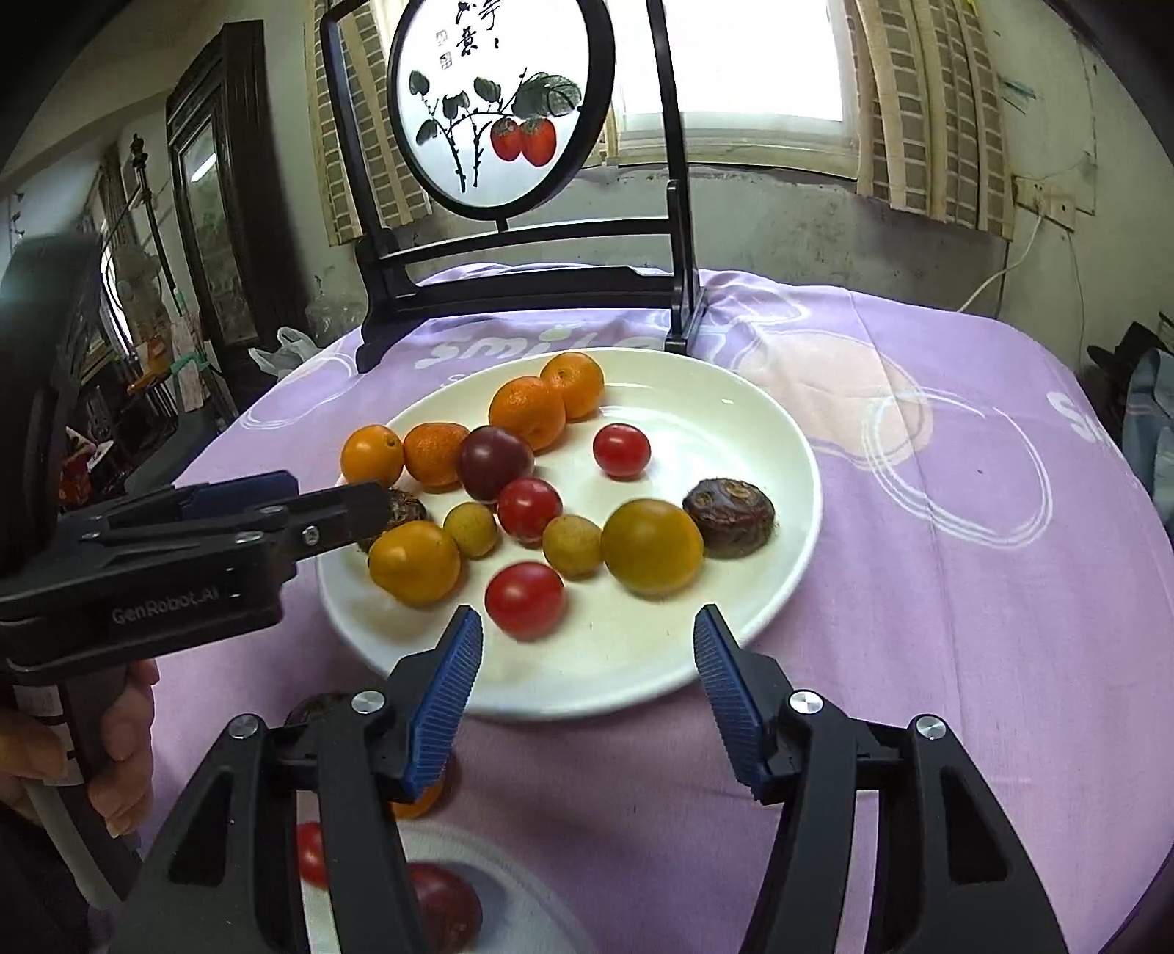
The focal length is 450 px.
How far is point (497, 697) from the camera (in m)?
0.138
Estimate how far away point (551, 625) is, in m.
0.179
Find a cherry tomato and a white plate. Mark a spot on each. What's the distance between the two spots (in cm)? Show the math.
Cherry tomato: pixel (525, 599), depth: about 16.7 cm
White plate: pixel (749, 412), depth: about 24.4 cm
Gap across the image: about 14.5 cm
Depth gap = 24.4 - 16.7 = 7.7 cm
Straight-line distance = sqrt(gap across the image^2 + depth gap^2) = sqrt(14.5^2 + 7.7^2) = 16.4 cm
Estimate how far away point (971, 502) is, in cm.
19.1
